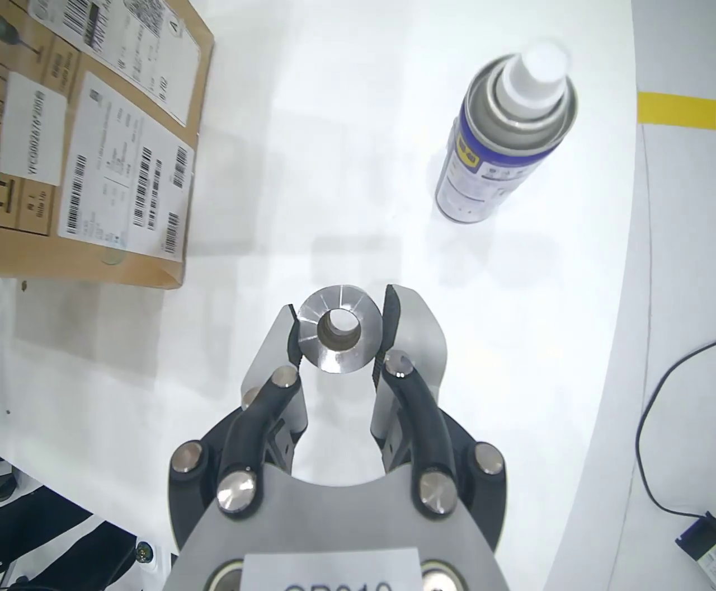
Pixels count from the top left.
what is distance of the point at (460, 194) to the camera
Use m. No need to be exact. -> 0.15 m
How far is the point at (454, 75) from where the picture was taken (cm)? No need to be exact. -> 19 cm
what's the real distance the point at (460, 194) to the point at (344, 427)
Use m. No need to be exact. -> 0.18 m
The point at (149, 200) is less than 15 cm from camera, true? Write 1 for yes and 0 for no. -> 0
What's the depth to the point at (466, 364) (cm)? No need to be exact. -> 19 cm
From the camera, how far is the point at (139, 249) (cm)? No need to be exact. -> 20 cm
